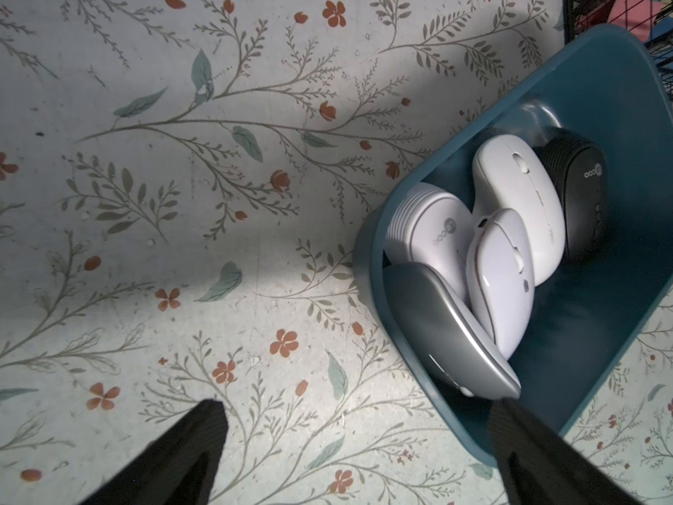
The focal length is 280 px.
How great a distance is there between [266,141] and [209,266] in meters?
0.077

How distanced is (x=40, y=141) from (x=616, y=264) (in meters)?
0.379

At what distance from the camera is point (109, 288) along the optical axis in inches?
6.10

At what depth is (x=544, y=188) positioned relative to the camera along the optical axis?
0.635 ft

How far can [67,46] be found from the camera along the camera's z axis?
0.493 ft

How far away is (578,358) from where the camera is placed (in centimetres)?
17.8

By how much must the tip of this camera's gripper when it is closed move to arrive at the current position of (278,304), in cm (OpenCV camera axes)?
(-4.1, -2.0, 8.1)

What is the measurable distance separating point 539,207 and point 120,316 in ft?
0.863

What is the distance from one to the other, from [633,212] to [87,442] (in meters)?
0.395

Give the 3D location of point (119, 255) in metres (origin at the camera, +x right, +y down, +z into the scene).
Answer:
(-0.113, 0.002, 0.156)

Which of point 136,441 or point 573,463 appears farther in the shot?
point 136,441

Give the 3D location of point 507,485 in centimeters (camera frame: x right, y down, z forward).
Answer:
(5.2, 6.6, 8.2)

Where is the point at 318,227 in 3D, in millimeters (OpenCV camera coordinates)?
(-11, -15, 183)

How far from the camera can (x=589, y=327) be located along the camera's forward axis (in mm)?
190

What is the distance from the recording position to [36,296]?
147mm

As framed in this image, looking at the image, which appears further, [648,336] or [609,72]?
[648,336]

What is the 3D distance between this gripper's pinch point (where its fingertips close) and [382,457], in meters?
0.131

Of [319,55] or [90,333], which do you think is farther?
[319,55]

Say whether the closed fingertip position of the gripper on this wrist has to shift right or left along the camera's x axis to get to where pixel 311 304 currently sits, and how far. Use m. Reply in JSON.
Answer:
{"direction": "left", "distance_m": 0.021}

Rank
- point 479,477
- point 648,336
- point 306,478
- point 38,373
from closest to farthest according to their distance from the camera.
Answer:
1. point 38,373
2. point 306,478
3. point 479,477
4. point 648,336

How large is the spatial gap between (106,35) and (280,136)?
0.314ft

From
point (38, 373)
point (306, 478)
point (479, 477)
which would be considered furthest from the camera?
point (479, 477)

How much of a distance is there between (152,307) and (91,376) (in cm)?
4.1

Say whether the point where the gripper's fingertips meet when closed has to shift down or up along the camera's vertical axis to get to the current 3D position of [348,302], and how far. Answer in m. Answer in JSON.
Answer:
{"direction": "up", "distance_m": 0.019}

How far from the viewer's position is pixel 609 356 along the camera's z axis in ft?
0.547

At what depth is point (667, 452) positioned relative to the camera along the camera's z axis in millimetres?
275

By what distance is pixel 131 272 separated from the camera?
157mm
